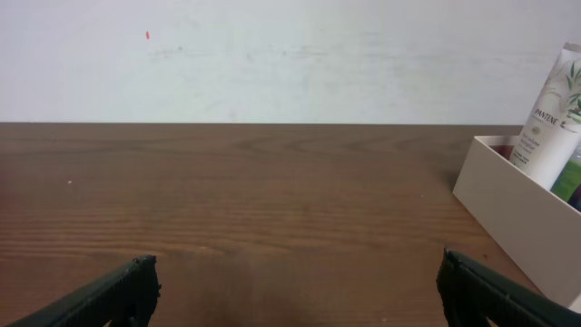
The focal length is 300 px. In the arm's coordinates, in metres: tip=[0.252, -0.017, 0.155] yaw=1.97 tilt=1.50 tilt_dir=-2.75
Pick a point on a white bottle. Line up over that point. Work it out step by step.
White bottle: at (549, 137)
Where the gripper would land: below the picture
Error right in the picture ≈ 0.266 m
Error up in the picture ≈ 0.208 m
Picture right, in the arm's axes = (cos(yaw), sin(yaw)) = (cos(1.97), sin(1.97)) = (-0.389, 0.921)
Picture up, in the arm's axes = (-sin(yaw), cos(yaw)) = (-0.921, -0.389)
Move = error right × picture right + error up × picture up = 0.266 × (-0.389, 0.921) + 0.208 × (-0.921, -0.389) = (-0.295, 0.164) m
Target = tip + move = (0.252, -0.017) + (-0.295, 0.164) = (-0.043, 0.147) m
Distance to move = √((-0.295)² + 0.164²) = 0.338 m
Lined up already (within 0.02 m)? 0.338 ≥ 0.02, so no
